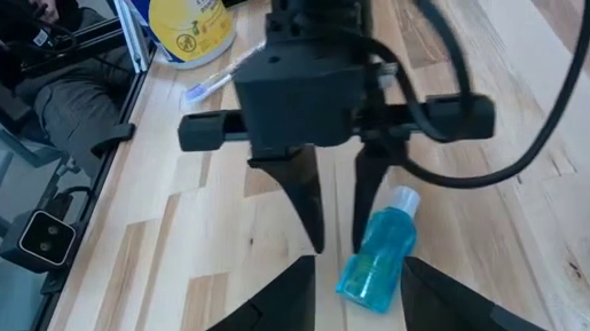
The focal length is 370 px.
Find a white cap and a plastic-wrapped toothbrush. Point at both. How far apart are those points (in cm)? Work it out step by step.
White cap: at (406, 198), depth ≈ 27.3 cm
Plastic-wrapped toothbrush: at (202, 91), depth ≈ 45.5 cm
Difference in the image plane ≈ 25.0 cm
Depth difference = 45.5 − 27.3 = 18.2 cm
Total distance = √(difference in the image plane² + depth difference²) = √(25.0² + 18.2²) = 30.9 cm
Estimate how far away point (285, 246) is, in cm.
29.8
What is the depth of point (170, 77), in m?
0.52
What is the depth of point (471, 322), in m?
0.07
